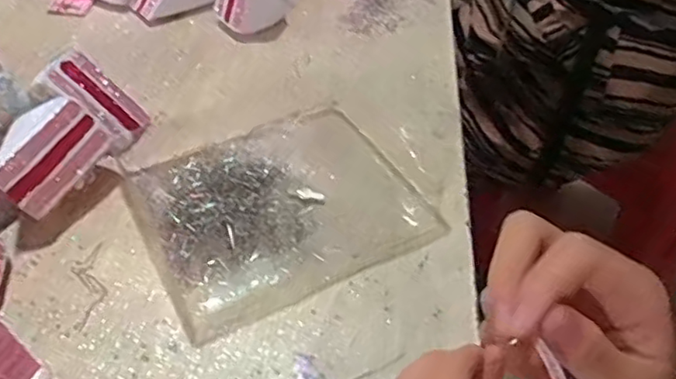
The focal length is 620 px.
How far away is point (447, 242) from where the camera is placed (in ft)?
1.540

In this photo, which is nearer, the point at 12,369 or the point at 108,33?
the point at 12,369

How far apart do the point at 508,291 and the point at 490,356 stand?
2.7 cm

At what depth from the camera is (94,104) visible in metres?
0.515

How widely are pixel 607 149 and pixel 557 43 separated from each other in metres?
0.171

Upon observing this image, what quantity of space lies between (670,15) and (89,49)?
67.7cm

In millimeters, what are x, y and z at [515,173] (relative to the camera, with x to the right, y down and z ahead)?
(262, -24, 910)

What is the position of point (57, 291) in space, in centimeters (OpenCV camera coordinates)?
(-19.3, 7.0, 42.5)

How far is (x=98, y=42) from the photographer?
64.1 centimetres

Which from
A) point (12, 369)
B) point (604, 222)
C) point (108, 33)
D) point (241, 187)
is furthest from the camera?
point (604, 222)

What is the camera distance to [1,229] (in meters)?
0.451

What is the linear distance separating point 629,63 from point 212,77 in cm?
53.0

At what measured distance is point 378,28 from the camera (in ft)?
2.241

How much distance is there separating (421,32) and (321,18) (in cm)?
11.4

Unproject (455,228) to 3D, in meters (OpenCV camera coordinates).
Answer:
(0.091, 0.030, 0.478)

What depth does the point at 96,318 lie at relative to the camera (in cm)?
41.1

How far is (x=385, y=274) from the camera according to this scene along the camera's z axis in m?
0.446

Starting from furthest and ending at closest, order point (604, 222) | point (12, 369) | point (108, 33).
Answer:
point (604, 222) → point (108, 33) → point (12, 369)

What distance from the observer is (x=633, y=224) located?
122.4 centimetres

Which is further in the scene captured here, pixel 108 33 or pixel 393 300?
pixel 108 33

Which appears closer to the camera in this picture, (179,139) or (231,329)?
(231,329)

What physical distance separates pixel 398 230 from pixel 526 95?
466mm

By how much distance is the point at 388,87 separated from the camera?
60.4 centimetres
